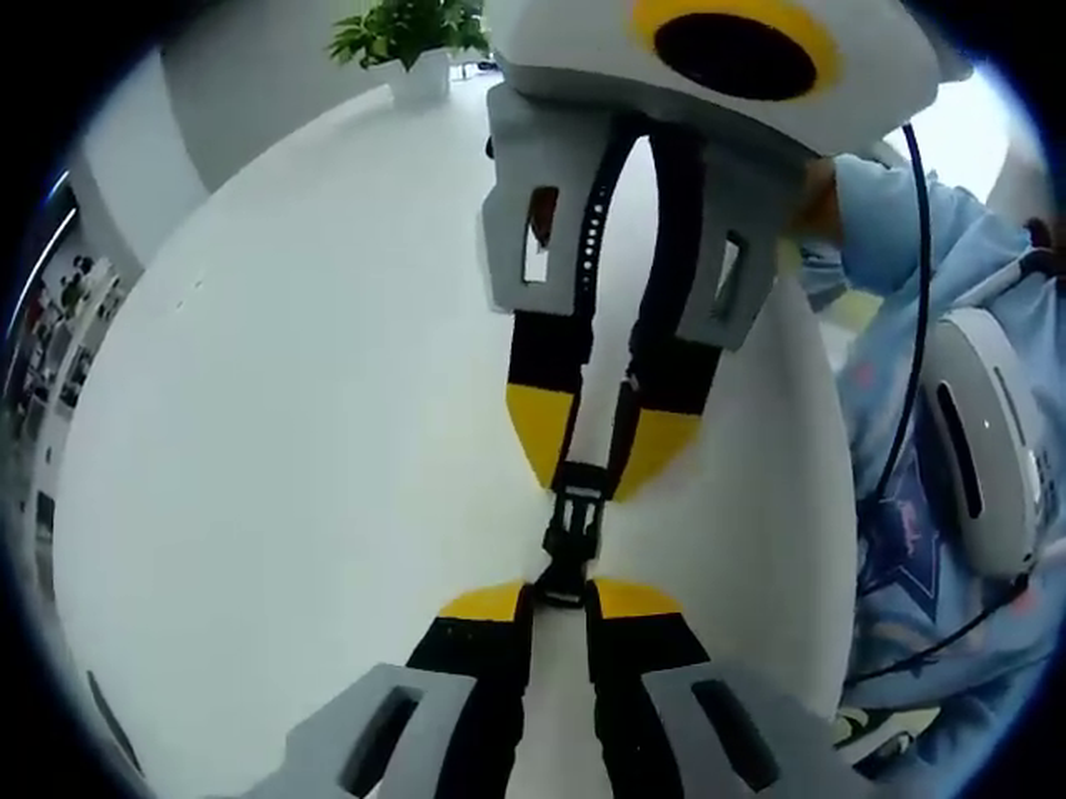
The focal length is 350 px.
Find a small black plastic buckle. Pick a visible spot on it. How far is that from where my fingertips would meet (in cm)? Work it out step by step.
Where the fingertips would meet: pixel (541, 554), depth: about 12.4 cm
Small black plastic buckle: pixel (572, 536), depth: about 13.0 cm
Ahead = object depth - fingertip depth = 13.0 - 12.4 = 0.6 cm
Right of the fingertips: about 1.2 cm
Down from the fingertips: about -0.5 cm
Total distance = sqrt(ahead^2 + right^2 + down^2) = sqrt(0.6^2 + 1.2^2 + (-0.5)^2) = 1.4 cm
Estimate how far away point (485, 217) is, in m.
0.081
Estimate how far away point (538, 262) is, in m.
0.203
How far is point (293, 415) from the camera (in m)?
0.159
